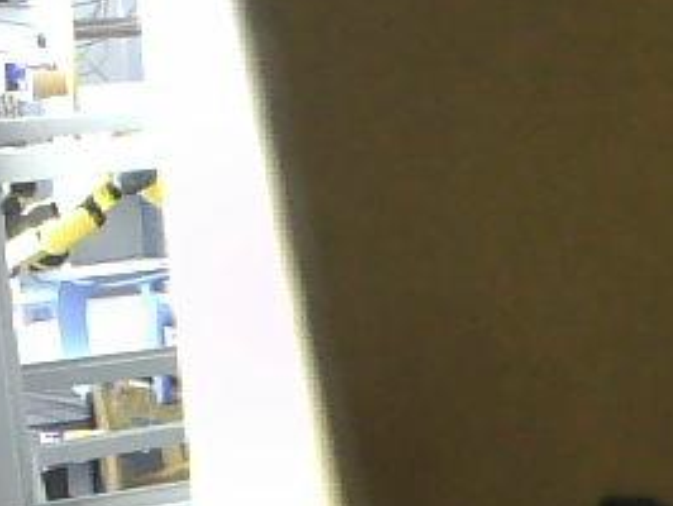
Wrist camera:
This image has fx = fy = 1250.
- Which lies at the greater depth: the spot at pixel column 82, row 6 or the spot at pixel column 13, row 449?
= spot at pixel column 82, row 6
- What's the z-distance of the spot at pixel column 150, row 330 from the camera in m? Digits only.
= 5.30
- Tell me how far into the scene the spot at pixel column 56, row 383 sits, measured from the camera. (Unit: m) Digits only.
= 3.45
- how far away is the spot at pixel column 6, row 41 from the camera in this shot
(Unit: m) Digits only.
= 5.15
